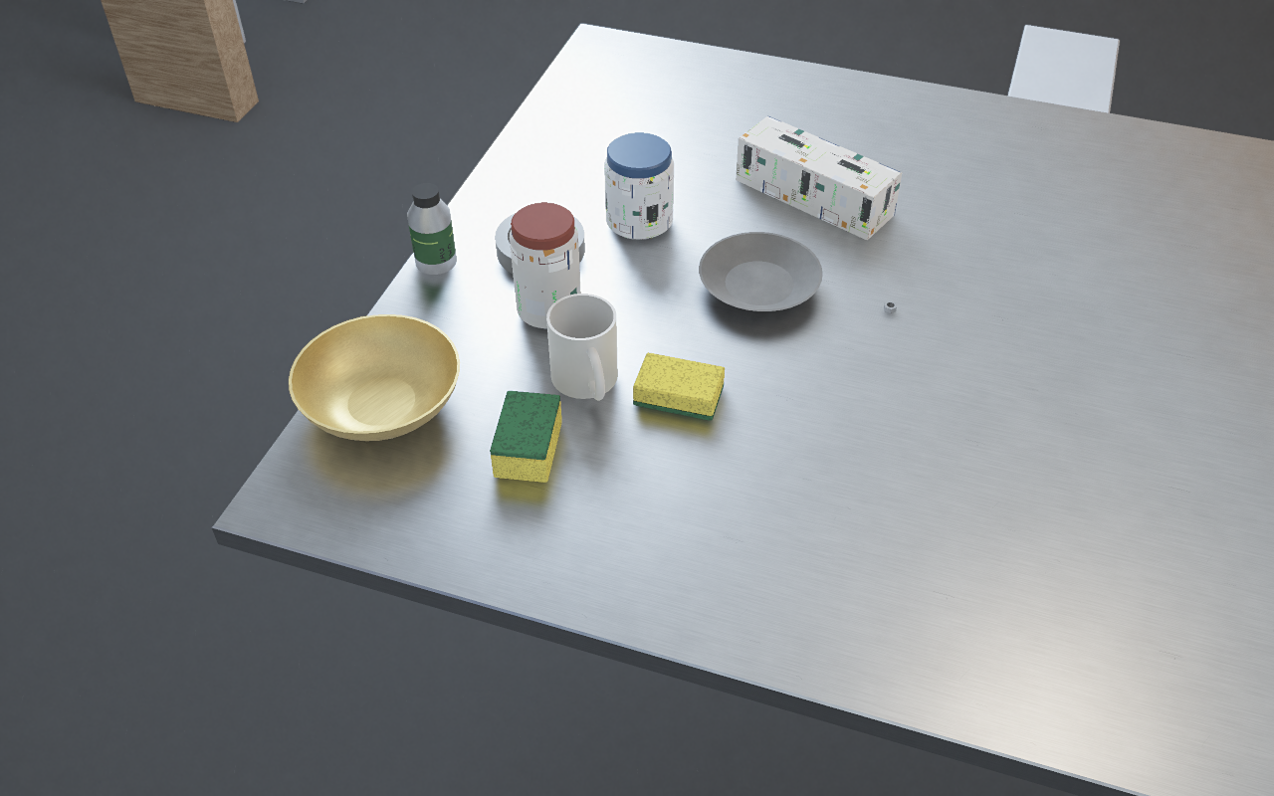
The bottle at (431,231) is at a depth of 1.41 m.
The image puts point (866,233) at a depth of 1.49 m.
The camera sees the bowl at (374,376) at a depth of 1.33 m.
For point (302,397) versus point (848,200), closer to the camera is point (302,397).
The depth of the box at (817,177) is 1.49 m.
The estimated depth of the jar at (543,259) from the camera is 1.31 m.
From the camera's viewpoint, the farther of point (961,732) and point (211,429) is point (211,429).
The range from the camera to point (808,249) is 1.45 m.
